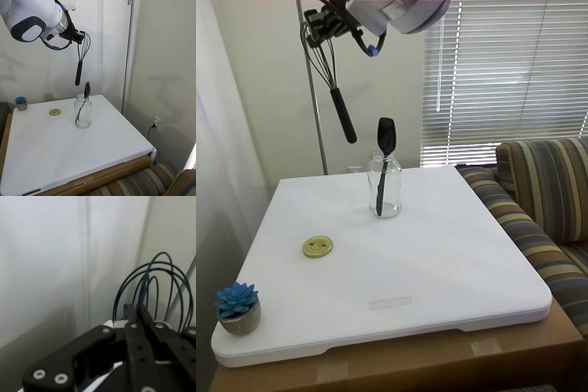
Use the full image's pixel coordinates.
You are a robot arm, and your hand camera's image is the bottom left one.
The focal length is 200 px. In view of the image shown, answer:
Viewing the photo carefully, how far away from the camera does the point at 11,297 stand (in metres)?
0.600

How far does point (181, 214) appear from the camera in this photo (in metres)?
0.750

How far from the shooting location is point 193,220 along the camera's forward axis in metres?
0.727

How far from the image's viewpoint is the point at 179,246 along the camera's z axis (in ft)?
2.675

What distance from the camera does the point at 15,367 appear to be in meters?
0.818

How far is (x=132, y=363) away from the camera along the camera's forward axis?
0.085 metres

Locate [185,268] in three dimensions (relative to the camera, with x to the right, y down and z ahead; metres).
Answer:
(0.369, -0.110, 0.840)

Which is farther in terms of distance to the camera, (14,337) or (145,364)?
(14,337)

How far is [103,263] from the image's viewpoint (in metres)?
0.839

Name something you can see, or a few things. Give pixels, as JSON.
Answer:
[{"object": "whisk wire", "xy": [143, 291]}]

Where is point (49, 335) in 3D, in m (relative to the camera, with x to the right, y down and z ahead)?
(-0.208, 0.180, 0.860)

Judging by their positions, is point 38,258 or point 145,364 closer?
point 145,364

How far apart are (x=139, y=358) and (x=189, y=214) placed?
781 mm

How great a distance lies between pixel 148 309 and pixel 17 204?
883mm

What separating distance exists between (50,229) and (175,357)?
53.8 centimetres

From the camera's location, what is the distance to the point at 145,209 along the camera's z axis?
0.833 m

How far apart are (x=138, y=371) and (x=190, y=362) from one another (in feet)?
0.086

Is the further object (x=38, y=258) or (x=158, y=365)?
(x=38, y=258)
